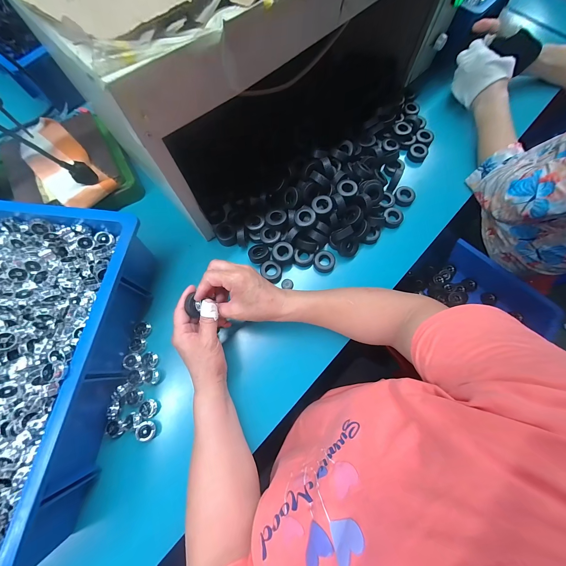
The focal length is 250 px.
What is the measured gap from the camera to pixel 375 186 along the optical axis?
445mm

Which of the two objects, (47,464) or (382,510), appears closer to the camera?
(382,510)

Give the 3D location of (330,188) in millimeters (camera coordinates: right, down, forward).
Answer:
(87, -175, 452)

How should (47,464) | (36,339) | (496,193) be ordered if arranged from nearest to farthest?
1. (47,464)
2. (36,339)
3. (496,193)

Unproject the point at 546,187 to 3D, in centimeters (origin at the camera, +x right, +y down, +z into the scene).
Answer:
(49.3, -17.9, 46.1)

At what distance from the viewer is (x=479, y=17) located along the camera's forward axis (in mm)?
591

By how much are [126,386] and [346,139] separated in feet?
1.98

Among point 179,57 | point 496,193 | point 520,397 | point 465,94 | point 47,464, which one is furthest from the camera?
point 465,94

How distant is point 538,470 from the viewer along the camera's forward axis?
0.15 meters

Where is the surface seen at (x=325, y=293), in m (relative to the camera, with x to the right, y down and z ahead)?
(0.062, 0.015, 0.363)

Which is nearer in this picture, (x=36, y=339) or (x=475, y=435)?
(x=475, y=435)

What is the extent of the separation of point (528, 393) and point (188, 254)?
18.98 inches

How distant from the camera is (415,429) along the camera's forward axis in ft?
0.72

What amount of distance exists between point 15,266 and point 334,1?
0.55 meters

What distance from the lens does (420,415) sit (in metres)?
0.23

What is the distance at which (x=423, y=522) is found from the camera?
17.0cm

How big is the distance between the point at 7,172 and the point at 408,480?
2.488 feet

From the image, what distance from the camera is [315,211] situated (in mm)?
433

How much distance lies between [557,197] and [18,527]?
35.25 inches

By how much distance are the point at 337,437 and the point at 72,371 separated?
12.54 inches

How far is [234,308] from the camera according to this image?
34.0 cm

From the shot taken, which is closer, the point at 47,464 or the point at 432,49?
the point at 47,464

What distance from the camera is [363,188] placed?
463 mm
